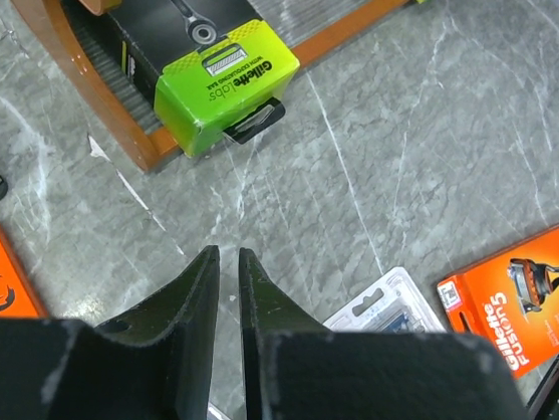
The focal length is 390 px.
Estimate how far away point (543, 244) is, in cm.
38.5
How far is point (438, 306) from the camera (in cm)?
36.3
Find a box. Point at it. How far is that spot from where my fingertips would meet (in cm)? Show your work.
Where the fingertips would meet: pixel (228, 256), depth: about 14.9 cm
Box: pixel (508, 297), depth: about 35.9 cm
Forward = object depth - fingertip depth = 35.9 - 14.9 = 21.0 cm
Right of the fingertips: about 24.9 cm
Down from the fingertips: about 6.4 cm
Distance = sqrt(forward^2 + right^2 + down^2) = sqrt(21.0^2 + 24.9^2 + 6.4^2) = 33.2 cm
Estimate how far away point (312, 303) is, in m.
0.332
